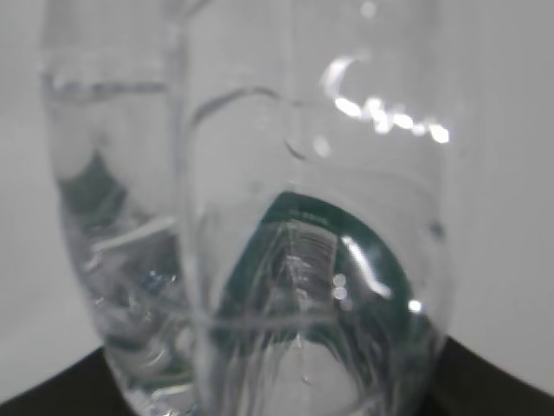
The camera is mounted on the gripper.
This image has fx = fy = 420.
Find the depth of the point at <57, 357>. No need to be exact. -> 27cm
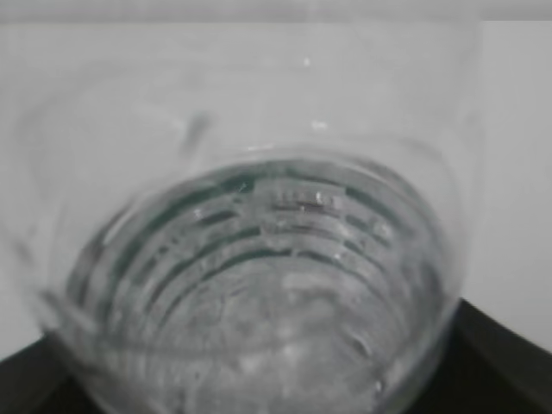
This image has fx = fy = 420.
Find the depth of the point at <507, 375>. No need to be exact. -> 7cm
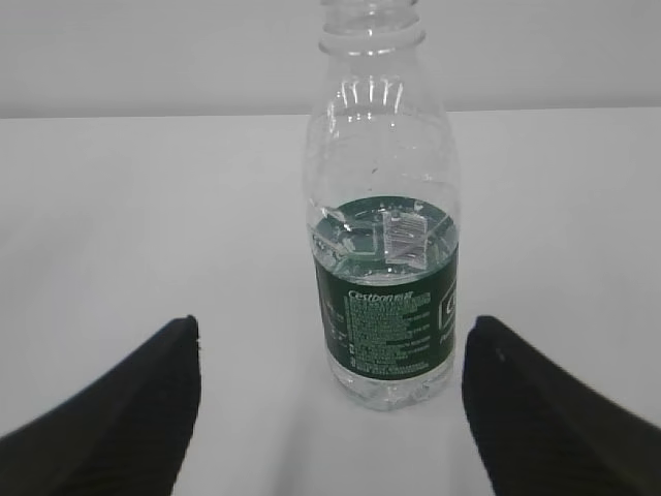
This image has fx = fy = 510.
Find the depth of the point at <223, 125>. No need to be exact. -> 50cm
